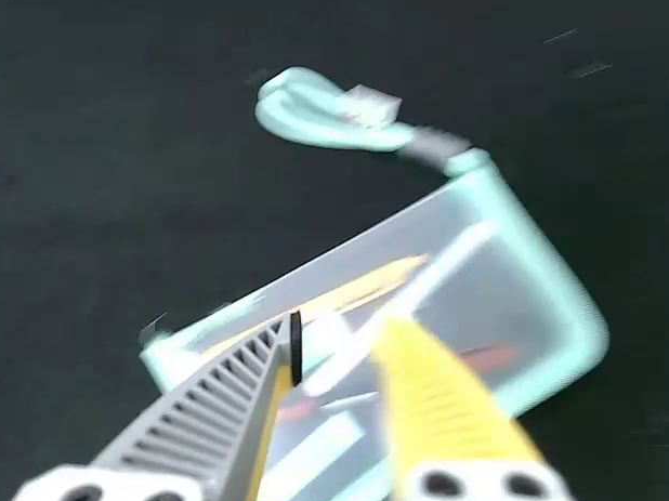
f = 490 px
Along the camera's viewing axis, the pouch at x=530, y=286 is 27 centimeters out.
Of the surface at x=152, y=28 and the surface at x=293, y=354, the one nearer the lens is the surface at x=293, y=354.
The distance from the camera to the surface at x=617, y=128 is 30 centimeters.
From the camera's viewpoint, the farther of the surface at x=371, y=429 and the surface at x=130, y=86 is the surface at x=130, y=86.
The surface at x=140, y=385 sits 26 centimeters from the camera.
The surface at x=377, y=287 appears at a camera distance of 27 centimeters.
The real-world distance between the pouch at x=530, y=286 and the surface at x=371, y=429 is approximately 12 centimeters.
